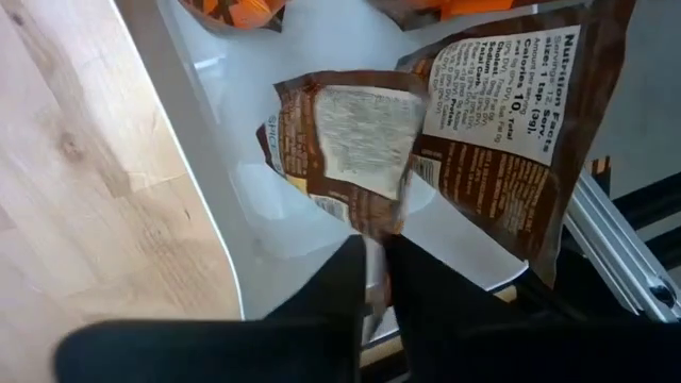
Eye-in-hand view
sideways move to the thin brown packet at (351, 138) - 0.8 cm to the left.
